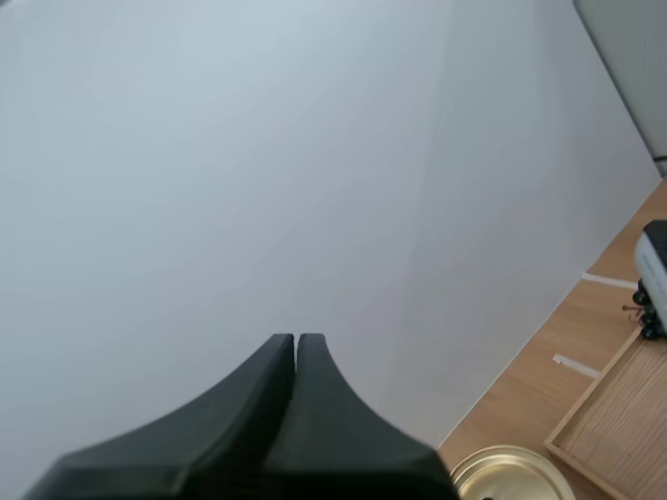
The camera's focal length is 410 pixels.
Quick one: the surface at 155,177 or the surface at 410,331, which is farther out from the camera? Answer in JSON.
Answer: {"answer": "surface at 410,331"}
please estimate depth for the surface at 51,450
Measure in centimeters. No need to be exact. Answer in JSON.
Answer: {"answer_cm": 46}
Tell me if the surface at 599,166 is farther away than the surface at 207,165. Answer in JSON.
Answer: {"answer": true}
